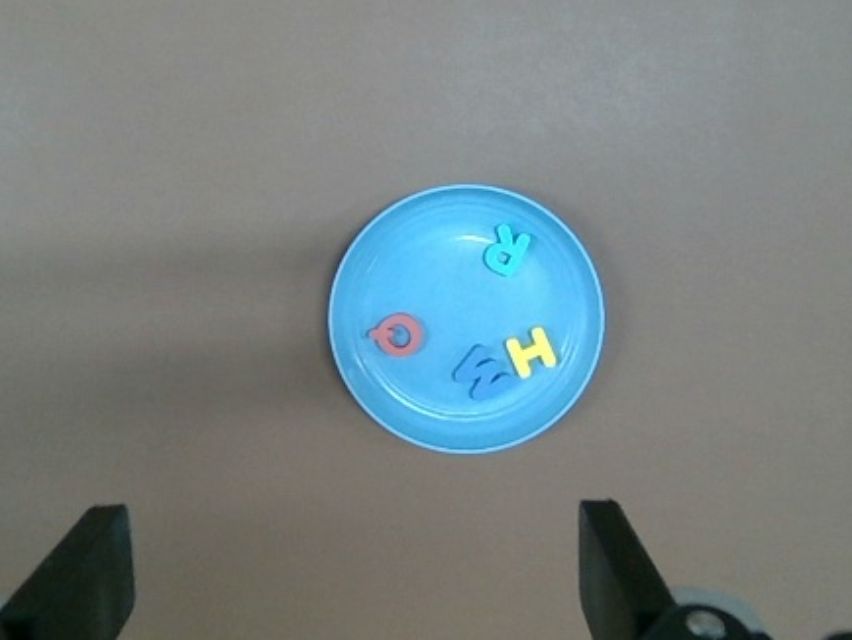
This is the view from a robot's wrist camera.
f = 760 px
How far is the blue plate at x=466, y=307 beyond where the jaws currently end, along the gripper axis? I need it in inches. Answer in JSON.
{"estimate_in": 16}

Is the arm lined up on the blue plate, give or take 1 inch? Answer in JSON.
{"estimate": false}

